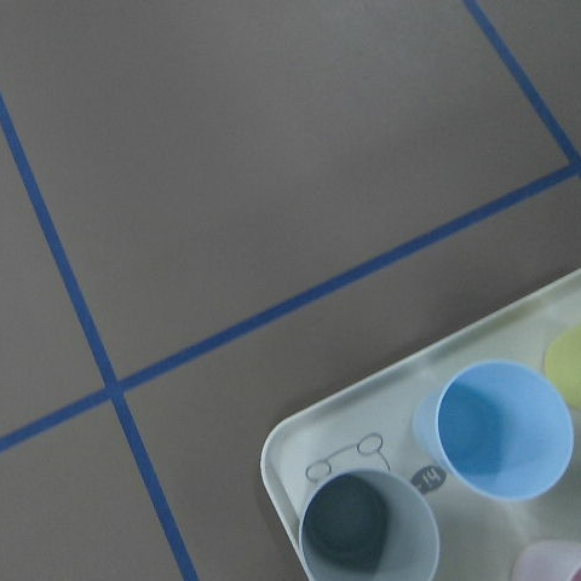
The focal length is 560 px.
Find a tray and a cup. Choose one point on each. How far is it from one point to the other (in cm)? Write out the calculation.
Tray: at (358, 429), depth ≈ 40.4 cm
Cup: at (495, 426), depth ≈ 38.6 cm
Gap across the image ≈ 8.9 cm
Depth gap = 40.4 - 38.6 = 1.8 cm
Straight-line distance = √(gap across the image² + depth gap²) = √(8.9² + 1.8²) = 9.1 cm
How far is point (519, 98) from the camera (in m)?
0.456
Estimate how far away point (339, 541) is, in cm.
38.6
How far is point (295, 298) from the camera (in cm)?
43.0
